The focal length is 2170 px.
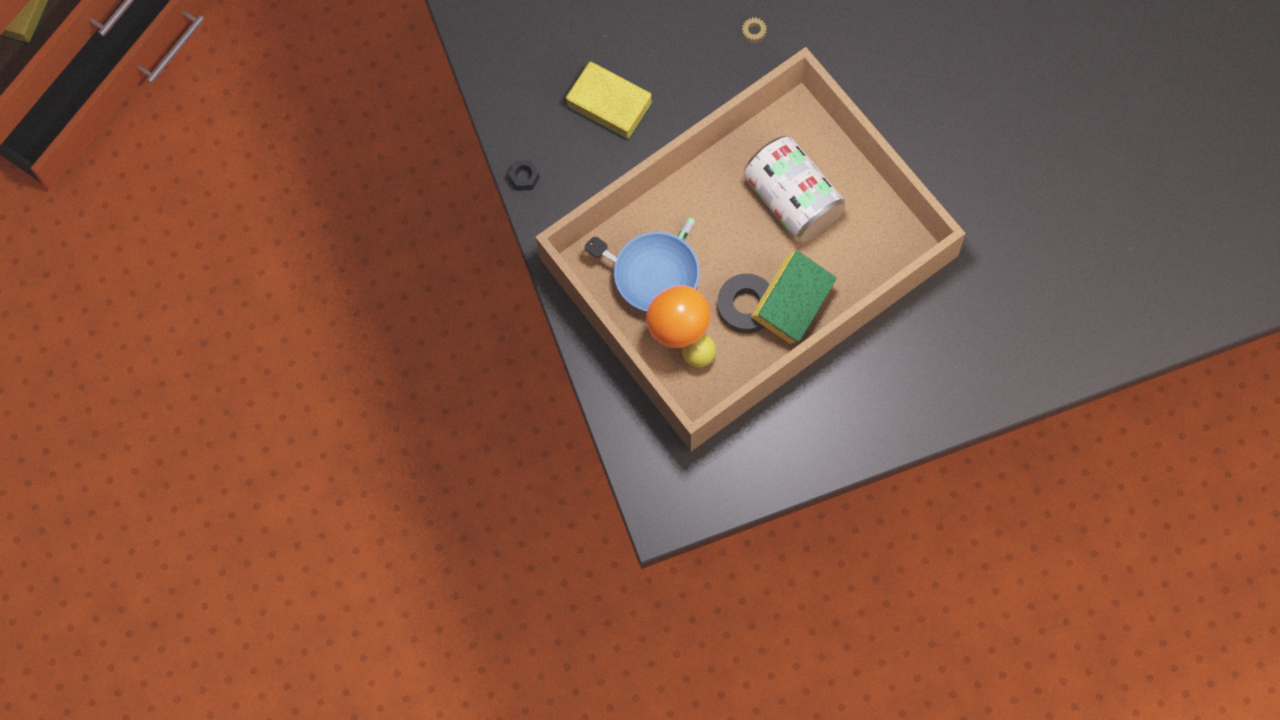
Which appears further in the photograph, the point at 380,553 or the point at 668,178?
the point at 380,553

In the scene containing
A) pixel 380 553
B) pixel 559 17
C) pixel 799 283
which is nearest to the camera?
pixel 799 283

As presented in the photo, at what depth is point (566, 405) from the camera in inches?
129.73

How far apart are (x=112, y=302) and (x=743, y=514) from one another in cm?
130.1

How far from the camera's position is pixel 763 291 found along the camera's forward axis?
256.2cm

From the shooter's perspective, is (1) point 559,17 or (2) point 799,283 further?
(1) point 559,17

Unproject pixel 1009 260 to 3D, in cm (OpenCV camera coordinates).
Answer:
(44.1, -11.9, 258.9)

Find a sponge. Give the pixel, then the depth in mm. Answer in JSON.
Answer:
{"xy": [609, 101], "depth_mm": 2631}

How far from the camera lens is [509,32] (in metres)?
2.698

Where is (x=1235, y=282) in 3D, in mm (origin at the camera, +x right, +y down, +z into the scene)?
(706, -92, 2573)

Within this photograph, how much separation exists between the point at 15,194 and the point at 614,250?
1266 millimetres

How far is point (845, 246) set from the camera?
2597 mm

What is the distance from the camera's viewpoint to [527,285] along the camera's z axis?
11.009 feet

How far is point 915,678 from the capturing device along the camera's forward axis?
124.22 inches

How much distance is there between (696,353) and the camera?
2.522 meters

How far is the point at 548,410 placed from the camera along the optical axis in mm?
3294

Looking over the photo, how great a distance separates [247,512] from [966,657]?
1088 millimetres

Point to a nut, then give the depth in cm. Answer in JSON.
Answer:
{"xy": [522, 167], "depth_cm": 263.2}

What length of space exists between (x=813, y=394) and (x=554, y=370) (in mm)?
837
